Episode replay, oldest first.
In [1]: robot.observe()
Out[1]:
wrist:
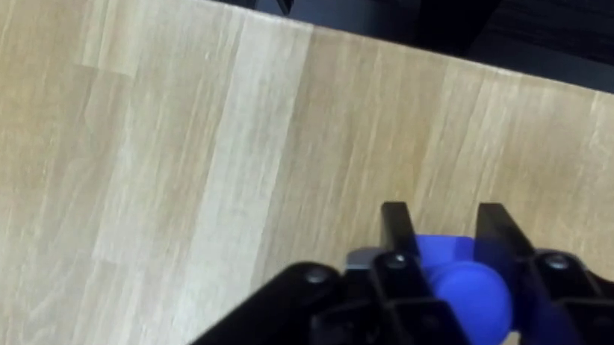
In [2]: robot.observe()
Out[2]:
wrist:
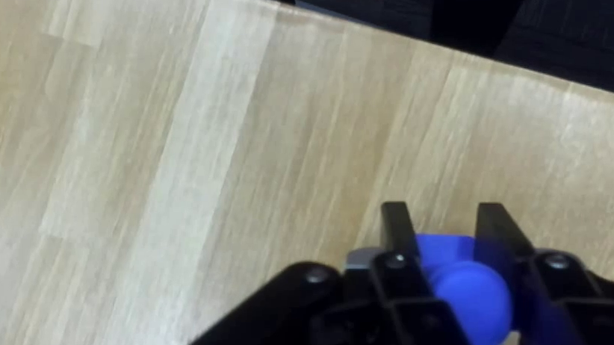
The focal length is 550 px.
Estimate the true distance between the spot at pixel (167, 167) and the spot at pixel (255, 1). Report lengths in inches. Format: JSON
{"result_in": 2.9}
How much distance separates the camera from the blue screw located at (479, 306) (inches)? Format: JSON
{"result_in": 5.2}
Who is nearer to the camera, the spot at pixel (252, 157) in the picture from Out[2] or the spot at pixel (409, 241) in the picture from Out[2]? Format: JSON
{"result": "spot at pixel (409, 241) in the picture from Out[2]"}
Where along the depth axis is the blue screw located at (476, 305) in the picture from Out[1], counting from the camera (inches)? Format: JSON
{"result_in": 5.2}
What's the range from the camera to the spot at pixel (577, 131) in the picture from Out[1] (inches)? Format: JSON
{"result_in": 8.0}
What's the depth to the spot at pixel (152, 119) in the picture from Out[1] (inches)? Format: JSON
{"result_in": 9.1}
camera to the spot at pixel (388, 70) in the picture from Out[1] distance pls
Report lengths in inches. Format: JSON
{"result_in": 8.5}
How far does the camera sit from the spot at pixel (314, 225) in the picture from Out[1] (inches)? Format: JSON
{"result_in": 8.7}
